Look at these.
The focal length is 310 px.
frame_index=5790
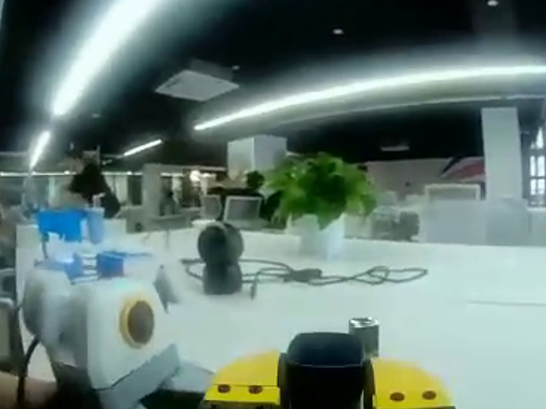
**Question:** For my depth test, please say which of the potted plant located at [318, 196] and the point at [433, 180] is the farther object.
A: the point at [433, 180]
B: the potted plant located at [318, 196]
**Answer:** A

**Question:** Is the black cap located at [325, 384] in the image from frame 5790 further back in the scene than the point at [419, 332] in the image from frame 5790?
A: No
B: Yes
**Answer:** A

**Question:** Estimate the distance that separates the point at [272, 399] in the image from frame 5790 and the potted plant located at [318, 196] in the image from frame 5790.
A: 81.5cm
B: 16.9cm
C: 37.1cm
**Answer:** A

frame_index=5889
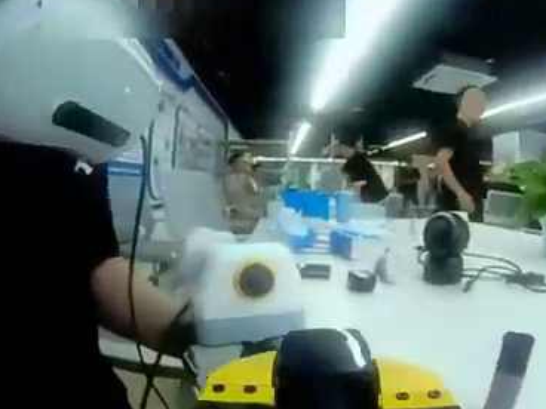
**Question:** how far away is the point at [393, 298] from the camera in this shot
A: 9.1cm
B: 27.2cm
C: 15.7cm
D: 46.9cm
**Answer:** D

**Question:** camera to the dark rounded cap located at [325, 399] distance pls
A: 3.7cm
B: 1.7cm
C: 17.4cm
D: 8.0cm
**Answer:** D

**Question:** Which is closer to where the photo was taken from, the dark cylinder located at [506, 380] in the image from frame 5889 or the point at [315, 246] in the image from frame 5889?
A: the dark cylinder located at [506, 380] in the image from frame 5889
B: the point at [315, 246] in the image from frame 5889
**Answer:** A

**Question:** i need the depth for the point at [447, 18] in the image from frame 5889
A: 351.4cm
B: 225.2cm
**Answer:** B

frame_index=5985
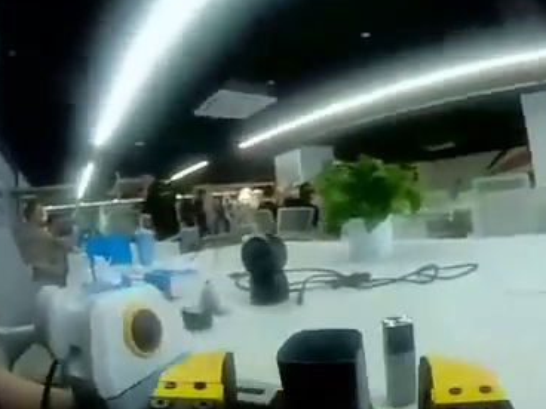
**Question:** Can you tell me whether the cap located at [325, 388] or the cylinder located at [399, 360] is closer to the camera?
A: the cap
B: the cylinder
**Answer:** A

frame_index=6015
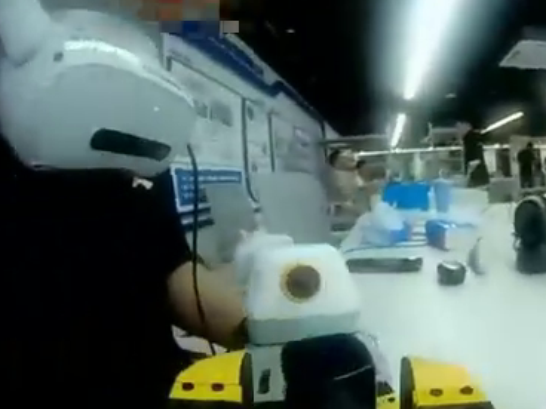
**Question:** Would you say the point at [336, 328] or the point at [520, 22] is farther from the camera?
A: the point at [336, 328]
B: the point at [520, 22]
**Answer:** B

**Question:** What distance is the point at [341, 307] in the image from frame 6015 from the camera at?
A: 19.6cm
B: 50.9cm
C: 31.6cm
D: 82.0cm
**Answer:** A

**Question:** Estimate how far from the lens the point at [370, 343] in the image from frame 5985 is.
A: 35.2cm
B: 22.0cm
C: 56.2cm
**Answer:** A

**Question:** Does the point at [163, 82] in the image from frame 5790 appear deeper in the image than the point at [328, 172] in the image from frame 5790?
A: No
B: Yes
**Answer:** B

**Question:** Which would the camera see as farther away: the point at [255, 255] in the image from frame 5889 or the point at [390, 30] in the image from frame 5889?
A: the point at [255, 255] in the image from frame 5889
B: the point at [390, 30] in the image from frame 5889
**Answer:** B

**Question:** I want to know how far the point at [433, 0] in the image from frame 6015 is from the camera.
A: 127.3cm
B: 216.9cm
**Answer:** B

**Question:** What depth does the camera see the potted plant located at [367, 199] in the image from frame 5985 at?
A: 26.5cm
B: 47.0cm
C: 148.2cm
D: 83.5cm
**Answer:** D

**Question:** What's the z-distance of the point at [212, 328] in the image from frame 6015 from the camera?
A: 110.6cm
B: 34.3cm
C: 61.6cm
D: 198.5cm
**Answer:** B

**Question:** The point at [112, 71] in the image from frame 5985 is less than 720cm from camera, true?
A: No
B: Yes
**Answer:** B

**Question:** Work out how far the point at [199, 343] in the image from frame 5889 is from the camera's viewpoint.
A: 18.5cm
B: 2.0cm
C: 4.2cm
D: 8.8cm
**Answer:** A

